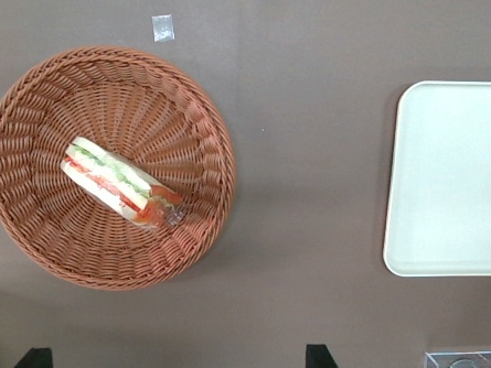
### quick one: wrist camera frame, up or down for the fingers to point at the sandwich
Up.

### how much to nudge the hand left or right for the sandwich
Left: 8.2 centimeters.

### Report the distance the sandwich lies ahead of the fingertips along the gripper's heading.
~30.4 centimeters.

